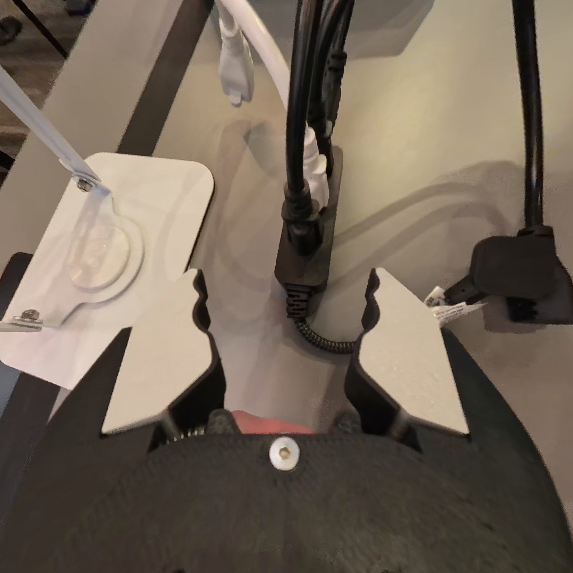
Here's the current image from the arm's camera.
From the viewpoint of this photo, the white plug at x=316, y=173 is 14.9 centimeters away.
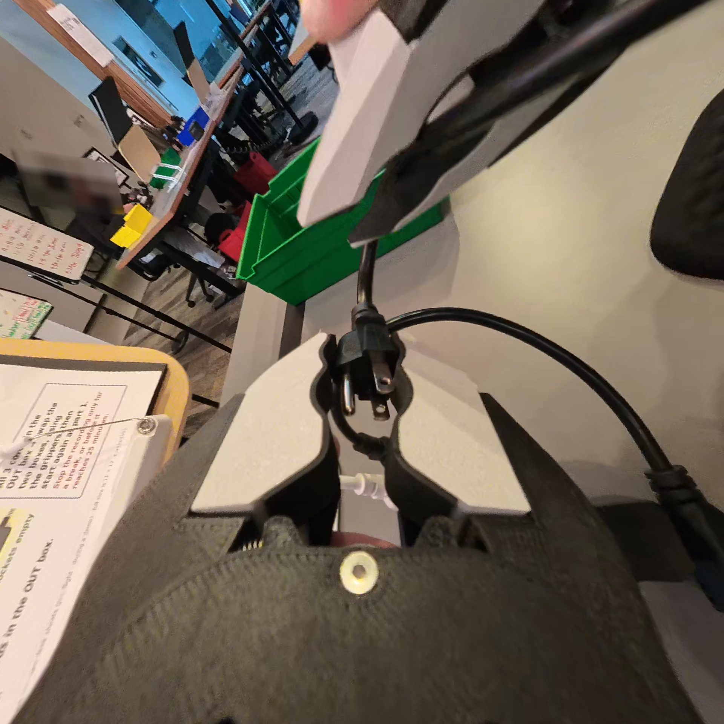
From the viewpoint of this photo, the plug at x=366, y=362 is 11.7 centimeters away.
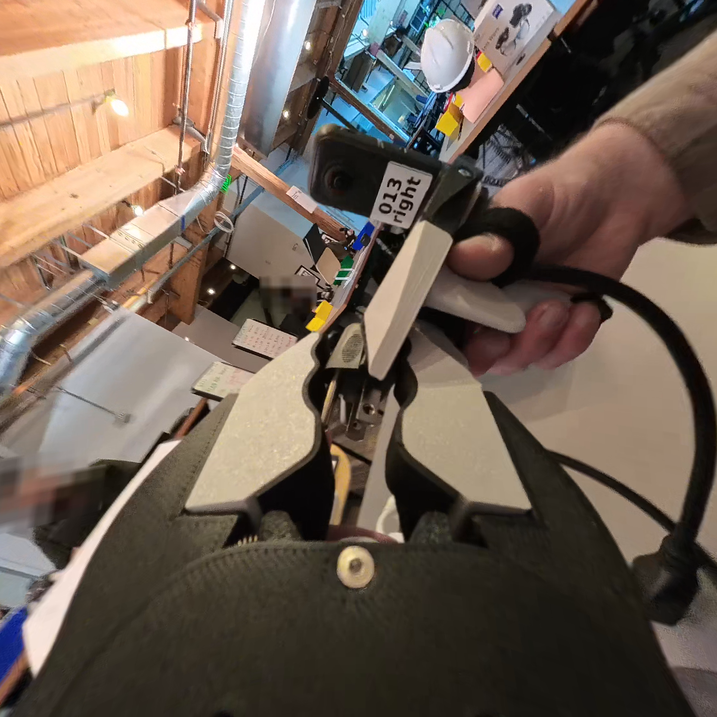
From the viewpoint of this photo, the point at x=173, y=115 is 373.1 centimeters away.
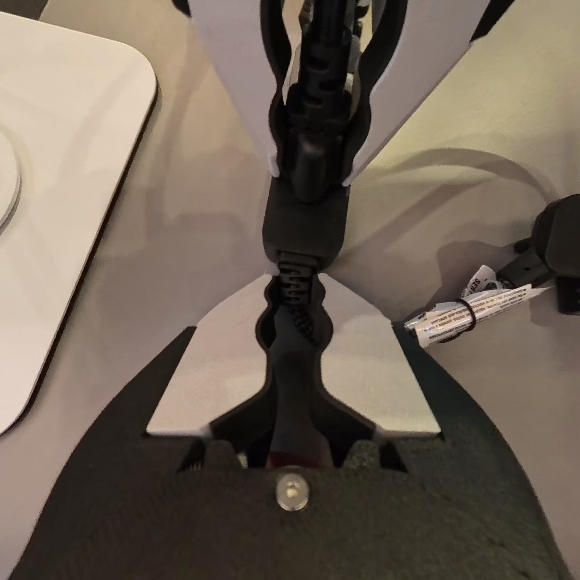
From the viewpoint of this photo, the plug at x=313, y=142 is 10.1 centimeters away.
